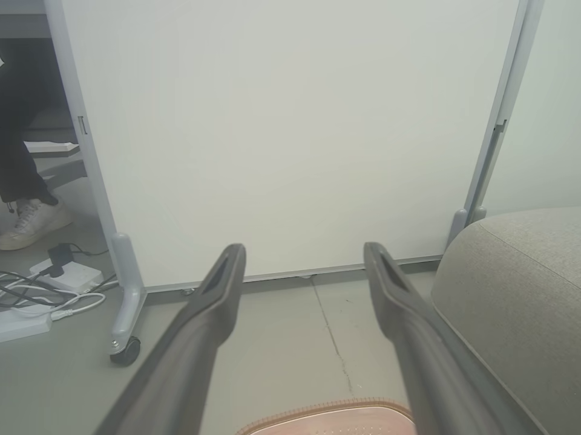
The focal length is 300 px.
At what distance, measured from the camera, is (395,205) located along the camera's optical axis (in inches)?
31.77

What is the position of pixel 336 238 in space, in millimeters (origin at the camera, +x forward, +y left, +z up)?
(816, -127, -58)

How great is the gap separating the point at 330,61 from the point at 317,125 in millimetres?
135

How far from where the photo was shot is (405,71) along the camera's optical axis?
2.117 feet

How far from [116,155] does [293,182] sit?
372 millimetres

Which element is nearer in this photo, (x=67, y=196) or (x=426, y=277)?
(x=426, y=277)

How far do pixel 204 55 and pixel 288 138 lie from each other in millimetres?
229

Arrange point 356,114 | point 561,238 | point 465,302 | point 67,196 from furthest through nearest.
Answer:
point 67,196 → point 356,114 → point 465,302 → point 561,238

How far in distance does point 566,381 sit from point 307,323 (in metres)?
0.51

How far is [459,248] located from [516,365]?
0.22m

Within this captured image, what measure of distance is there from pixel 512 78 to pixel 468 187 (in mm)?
301

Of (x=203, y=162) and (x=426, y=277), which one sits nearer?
(x=203, y=162)

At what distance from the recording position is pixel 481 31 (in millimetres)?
636

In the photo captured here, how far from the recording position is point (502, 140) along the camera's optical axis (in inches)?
30.57

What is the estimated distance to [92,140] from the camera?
0.59 m

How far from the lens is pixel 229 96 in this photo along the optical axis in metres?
0.60

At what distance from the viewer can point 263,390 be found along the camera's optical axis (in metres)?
0.60

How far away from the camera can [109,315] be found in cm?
78.7

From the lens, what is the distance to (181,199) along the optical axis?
0.68 meters

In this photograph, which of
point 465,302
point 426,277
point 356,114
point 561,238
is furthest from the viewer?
point 426,277

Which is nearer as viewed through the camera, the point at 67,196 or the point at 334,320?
the point at 334,320

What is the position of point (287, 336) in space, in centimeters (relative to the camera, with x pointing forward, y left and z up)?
(72.0, 0.8, -28.6)

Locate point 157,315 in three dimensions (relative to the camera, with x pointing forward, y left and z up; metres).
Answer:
(0.784, 0.340, -0.250)
